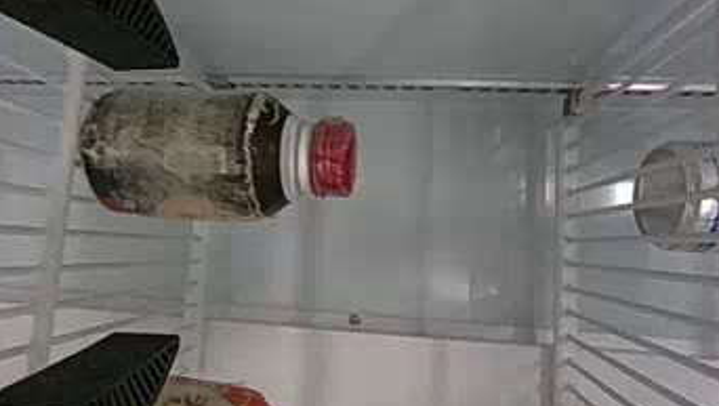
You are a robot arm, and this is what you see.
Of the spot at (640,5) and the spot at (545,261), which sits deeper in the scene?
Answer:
the spot at (545,261)
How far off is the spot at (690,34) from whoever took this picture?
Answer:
19.3 centimeters
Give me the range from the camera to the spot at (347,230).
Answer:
37.6 centimeters
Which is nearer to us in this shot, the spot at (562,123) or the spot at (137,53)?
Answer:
the spot at (137,53)
